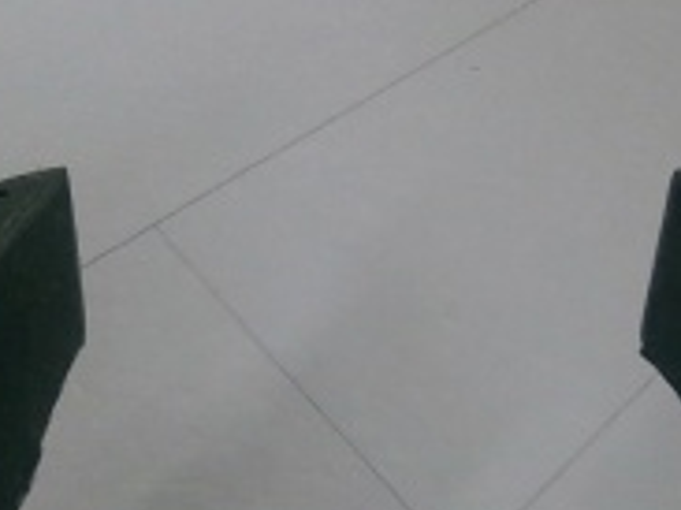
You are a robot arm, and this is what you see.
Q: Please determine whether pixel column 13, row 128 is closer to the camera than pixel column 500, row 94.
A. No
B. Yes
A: B
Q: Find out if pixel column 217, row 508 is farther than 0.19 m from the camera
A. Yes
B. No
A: B
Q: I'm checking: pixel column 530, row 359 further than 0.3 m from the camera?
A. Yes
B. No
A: B
